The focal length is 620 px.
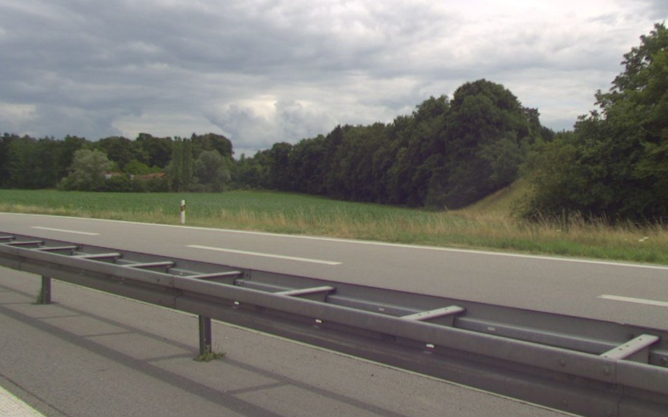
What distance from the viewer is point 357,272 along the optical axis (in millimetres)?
12304

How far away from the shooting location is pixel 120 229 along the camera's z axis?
1013 inches

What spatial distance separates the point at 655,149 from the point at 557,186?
5.44 metres

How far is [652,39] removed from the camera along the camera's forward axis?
40497 millimetres

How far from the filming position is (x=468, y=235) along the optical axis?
2051 centimetres

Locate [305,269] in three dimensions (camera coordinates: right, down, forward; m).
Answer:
(-0.53, 1.19, 12.50)

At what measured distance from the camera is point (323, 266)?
1303cm

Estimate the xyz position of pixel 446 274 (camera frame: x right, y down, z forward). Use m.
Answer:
(2.19, 1.23, 11.77)

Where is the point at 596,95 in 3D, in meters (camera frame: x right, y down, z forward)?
(18.13, -7.53, 40.73)

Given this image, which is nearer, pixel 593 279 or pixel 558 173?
pixel 593 279

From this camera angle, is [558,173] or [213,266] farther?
[558,173]

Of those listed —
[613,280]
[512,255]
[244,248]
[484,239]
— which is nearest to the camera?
[613,280]

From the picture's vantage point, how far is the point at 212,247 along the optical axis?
1770 centimetres

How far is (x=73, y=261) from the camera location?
9.07m

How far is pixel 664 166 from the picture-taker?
2683 centimetres

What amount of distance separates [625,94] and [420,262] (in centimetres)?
3175

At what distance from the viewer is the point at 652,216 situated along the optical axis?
30939 millimetres

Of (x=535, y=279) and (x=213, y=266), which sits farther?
(x=213, y=266)

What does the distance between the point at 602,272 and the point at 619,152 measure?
21.0 m

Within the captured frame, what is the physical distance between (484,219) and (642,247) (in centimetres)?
566

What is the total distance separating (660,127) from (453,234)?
15.0 m

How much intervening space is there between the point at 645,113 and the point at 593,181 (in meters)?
4.25

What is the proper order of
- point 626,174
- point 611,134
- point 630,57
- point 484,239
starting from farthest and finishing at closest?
point 630,57
point 611,134
point 626,174
point 484,239
